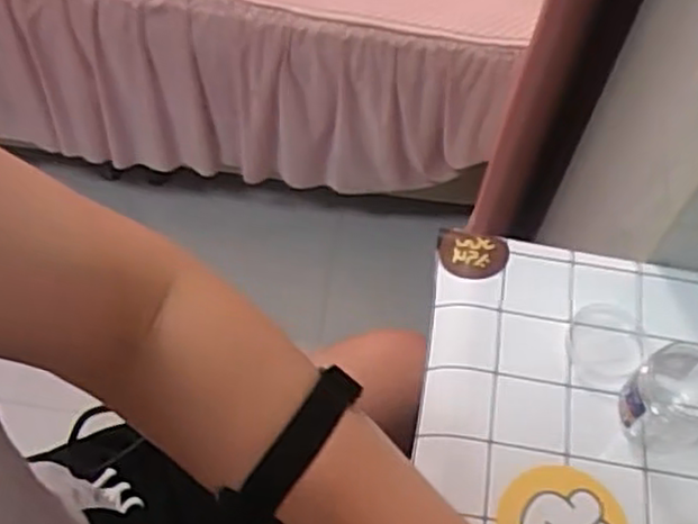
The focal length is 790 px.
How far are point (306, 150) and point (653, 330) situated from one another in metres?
0.749

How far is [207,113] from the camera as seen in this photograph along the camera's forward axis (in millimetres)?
1194

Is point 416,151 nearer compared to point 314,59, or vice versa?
point 314,59

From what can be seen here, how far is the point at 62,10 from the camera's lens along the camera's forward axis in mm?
1078

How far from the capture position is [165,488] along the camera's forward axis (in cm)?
61.1

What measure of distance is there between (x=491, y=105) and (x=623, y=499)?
70.5 centimetres

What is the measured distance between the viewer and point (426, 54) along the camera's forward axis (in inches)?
41.24

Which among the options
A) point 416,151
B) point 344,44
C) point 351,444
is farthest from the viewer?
point 416,151

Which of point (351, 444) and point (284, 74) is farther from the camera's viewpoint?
point (284, 74)

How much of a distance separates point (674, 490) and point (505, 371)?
0.125 metres

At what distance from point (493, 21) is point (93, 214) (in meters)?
0.821

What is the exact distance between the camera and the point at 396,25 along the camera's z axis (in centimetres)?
103.3

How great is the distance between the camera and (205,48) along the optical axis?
3.572 ft

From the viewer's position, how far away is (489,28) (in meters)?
1.046

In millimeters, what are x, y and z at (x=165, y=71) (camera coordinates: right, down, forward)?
(-263, -273, 1139)

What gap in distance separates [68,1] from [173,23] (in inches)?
5.69

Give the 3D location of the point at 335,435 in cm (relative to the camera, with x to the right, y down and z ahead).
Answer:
(-0.6, 8.3, 38.0)

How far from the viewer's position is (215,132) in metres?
1.223

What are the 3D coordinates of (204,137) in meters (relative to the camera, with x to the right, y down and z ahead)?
(-0.226, -0.194, 1.238)

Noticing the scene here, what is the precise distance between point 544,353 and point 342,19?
0.643 meters

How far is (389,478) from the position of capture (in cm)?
37.9

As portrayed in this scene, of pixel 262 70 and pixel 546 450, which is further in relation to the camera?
pixel 262 70

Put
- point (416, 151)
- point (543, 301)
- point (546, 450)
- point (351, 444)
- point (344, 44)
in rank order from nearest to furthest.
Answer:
point (351, 444)
point (546, 450)
point (543, 301)
point (344, 44)
point (416, 151)
